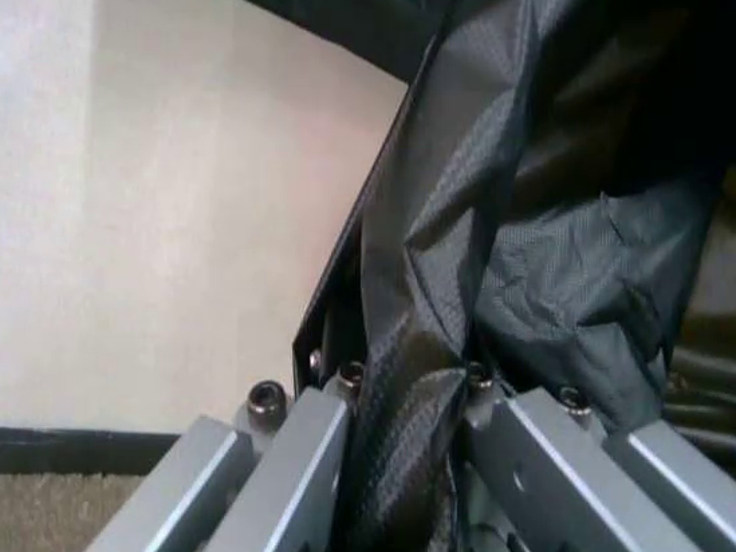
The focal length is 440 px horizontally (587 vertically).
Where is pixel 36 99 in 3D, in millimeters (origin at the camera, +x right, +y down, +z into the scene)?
(-183, -73, 228)

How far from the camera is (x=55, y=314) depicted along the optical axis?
31.4 cm

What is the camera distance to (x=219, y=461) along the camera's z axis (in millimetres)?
75

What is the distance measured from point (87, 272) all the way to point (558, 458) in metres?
0.328

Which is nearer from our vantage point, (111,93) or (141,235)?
(111,93)

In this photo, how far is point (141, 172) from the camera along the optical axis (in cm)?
27.1

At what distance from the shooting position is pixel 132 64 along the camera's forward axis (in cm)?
23.3

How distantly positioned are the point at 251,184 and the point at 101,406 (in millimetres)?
232

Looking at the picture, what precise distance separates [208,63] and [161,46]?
0.084 feet

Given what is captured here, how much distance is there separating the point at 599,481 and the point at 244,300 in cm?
32.7

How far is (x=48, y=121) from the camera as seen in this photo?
236 mm

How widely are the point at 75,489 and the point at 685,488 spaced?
1.652 feet

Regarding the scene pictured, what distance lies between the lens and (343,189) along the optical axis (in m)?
0.326

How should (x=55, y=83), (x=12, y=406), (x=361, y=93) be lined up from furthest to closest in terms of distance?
1. (x=12, y=406)
2. (x=361, y=93)
3. (x=55, y=83)

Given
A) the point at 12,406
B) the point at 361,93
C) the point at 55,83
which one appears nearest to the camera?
the point at 55,83

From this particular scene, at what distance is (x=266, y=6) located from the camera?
19.9 centimetres

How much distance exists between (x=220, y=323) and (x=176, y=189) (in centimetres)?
11.4

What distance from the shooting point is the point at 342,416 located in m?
0.086

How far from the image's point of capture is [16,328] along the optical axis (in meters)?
0.312

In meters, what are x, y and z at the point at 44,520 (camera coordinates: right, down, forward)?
(-0.303, 0.172, 0.391)

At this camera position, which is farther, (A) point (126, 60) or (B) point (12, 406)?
(B) point (12, 406)

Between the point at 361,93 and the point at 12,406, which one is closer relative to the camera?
the point at 361,93

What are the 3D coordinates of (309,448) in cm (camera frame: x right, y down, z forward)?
(-1.1, 2.3, 7.7)
